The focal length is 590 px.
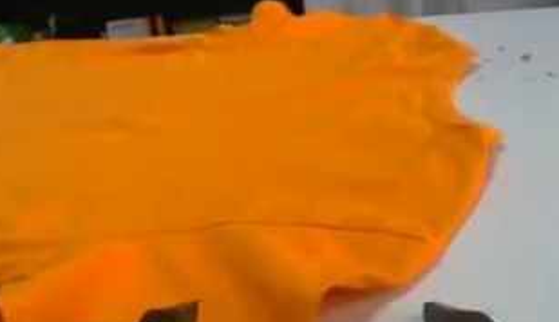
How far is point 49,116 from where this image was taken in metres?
0.47

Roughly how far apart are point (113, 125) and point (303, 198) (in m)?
0.19

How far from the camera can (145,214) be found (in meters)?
0.31

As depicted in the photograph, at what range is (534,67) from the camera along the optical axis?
44.0 cm

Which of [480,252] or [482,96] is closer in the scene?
[480,252]

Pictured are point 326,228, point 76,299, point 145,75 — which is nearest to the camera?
point 76,299

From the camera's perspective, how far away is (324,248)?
25.8 cm

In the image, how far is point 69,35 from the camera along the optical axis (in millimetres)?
2018

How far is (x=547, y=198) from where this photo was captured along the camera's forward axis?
0.927 feet

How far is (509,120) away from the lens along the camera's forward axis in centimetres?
36.5

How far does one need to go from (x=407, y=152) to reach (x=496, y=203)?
68 millimetres

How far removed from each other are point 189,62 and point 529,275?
402 mm

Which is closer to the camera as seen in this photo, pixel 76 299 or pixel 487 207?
pixel 76 299

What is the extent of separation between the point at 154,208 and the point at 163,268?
0.07m

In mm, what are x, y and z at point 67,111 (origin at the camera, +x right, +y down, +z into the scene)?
(-171, -40, 480)

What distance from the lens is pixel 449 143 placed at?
33.6 cm

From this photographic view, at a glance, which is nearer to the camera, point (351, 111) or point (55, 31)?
point (351, 111)

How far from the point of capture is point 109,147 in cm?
40.1

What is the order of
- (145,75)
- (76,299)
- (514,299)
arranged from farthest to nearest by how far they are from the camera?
(145,75), (76,299), (514,299)

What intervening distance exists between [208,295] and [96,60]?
16.61 inches

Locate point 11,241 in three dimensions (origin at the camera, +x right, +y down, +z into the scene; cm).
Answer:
(-13.7, 4.1, 30.2)

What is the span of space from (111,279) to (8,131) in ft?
0.83

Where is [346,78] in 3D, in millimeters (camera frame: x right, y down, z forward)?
(52, -63, 460)
